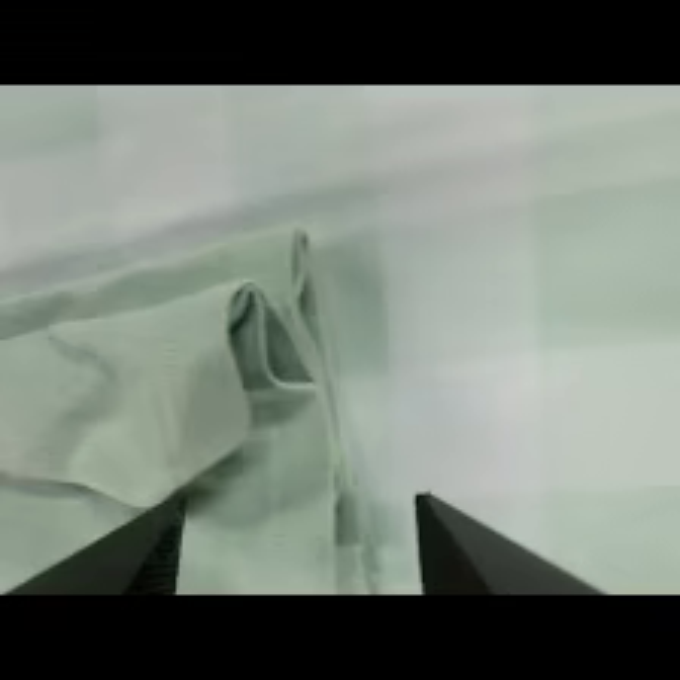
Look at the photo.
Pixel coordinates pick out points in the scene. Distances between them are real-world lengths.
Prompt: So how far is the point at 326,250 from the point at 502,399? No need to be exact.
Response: The segment joining the point at 326,250 and the point at 502,399 has a length of 0.07 m.

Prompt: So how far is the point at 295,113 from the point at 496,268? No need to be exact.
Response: The segment joining the point at 295,113 and the point at 496,268 has a length of 0.08 m.

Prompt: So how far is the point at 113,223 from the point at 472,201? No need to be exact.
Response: The segment joining the point at 113,223 and the point at 472,201 has a length of 0.12 m.

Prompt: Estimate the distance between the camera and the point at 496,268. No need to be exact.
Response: The range from the camera to the point at 496,268 is 0.20 m.

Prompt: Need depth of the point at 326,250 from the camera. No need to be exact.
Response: The distance between the lens and the point at 326,250 is 0.21 m.

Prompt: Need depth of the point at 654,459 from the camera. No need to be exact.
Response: Along the camera's viewing axis, the point at 654,459 is 0.20 m out.

